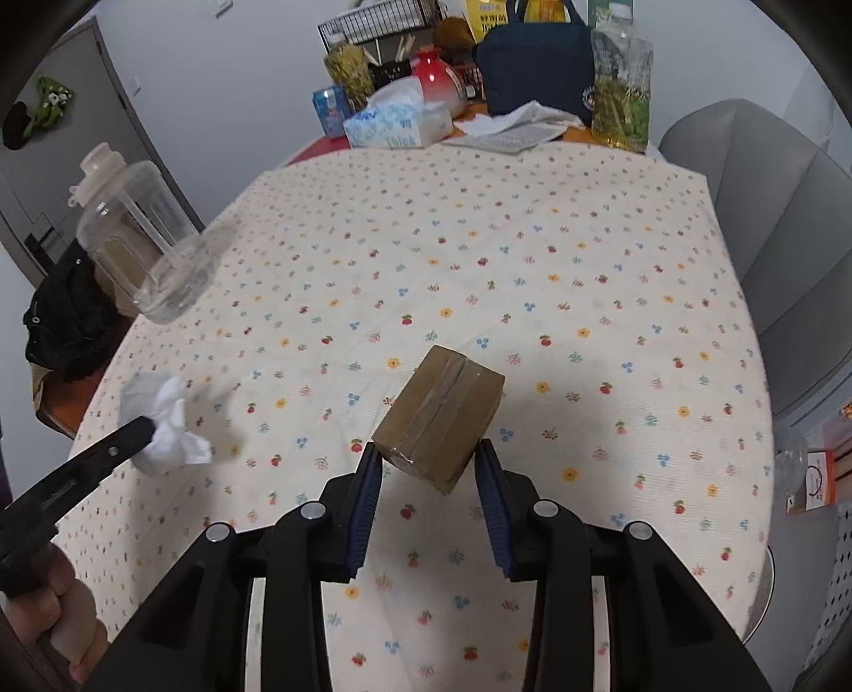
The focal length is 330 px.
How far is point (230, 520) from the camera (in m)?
0.161
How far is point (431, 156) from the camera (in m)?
0.354
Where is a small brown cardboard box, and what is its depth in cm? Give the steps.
Location: (440, 415)
Edge pixels: (399, 393), (480, 438)
Span in pixels = √((480 - 399)² + (438 - 393)²) = 93 px
Physical span ≈ 3.3 cm
Depth = focal length · physical span / span in pixels = 330 · 3.3 / 93 = 11.7 cm
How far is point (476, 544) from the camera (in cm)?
13.6
